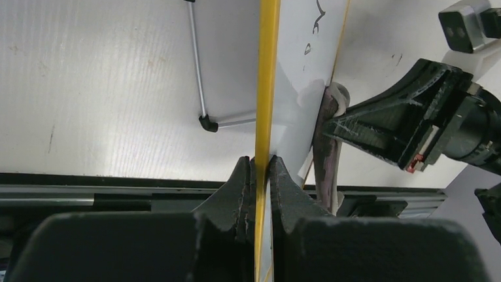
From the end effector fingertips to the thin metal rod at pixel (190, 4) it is 15.5 cm.
